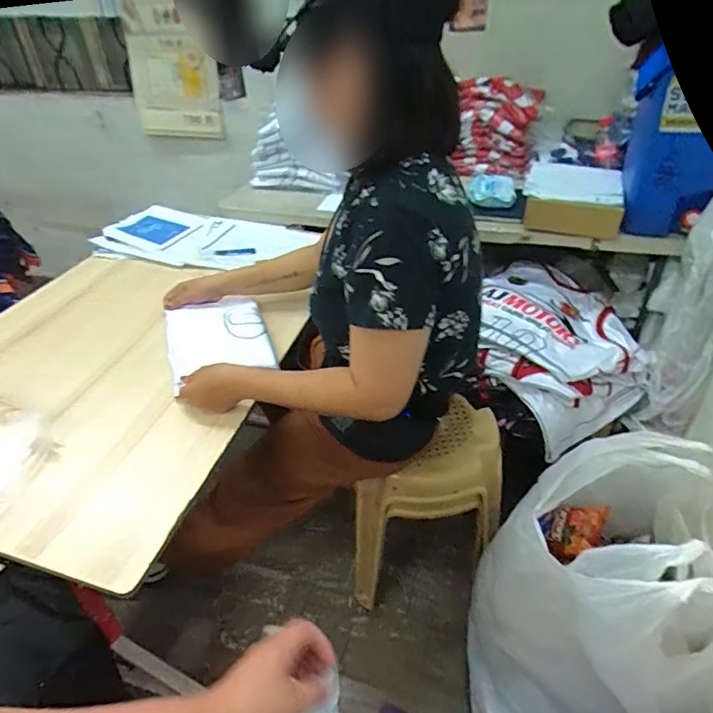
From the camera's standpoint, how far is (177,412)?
2.722 ft

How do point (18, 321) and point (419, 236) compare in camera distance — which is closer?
point (419, 236)

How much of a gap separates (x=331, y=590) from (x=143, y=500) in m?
0.711

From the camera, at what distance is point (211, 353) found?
0.941 meters

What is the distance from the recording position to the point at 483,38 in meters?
1.351

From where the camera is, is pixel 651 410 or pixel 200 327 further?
pixel 651 410

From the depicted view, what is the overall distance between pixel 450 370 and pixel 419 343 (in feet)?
0.523

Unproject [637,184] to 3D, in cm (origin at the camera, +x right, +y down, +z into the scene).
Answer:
(60.9, -37.3, 107.5)

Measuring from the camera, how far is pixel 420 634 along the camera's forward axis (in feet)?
3.737

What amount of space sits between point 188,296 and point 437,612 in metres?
0.913

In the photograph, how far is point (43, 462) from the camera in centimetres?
75.5

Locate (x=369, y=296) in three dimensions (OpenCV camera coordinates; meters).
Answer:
(0.017, -0.077, 0.639)

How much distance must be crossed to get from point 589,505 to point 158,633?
3.494 ft

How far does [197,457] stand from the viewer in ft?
2.448

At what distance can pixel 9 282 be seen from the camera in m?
1.341

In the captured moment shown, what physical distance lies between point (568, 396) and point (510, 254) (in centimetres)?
40.6

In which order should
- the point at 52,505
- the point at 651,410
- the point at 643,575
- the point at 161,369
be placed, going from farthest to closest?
the point at 651,410 → the point at 161,369 → the point at 52,505 → the point at 643,575

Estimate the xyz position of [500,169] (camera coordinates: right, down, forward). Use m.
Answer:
(0.425, -0.552, 1.464)

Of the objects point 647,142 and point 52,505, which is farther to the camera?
point 647,142

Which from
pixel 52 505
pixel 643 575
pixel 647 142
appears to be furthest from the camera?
pixel 647 142

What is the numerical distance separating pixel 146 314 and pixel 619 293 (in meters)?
1.243

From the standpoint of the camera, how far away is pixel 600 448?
88.7 centimetres

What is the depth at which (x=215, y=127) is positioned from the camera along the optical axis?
1890 millimetres
